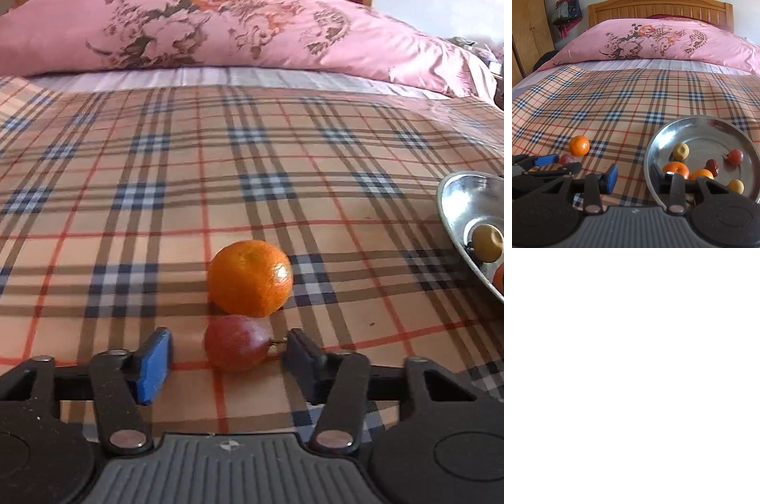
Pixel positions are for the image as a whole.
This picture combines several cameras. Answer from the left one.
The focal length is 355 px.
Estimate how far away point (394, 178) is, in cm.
29.5
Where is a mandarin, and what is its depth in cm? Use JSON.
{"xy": [251, 279], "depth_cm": 16.5}
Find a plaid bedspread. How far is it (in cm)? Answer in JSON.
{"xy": [63, 198], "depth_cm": 25.8}
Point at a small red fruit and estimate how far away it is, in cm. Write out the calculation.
Location: (237, 343)
Endpoints: (204, 340), (269, 348)
Span in pixels = sqrt((269 - 204)^2 + (348 - 340)^2) = 65 px
True span ≈ 2.8 cm
Distance from the camera = focal length * true span / span in pixels = 355 * 2.8 / 65 = 15.3 cm
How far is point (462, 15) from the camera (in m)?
1.589
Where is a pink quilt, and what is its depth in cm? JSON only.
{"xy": [229, 32], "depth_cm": 61.4}
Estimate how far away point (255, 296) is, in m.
0.165
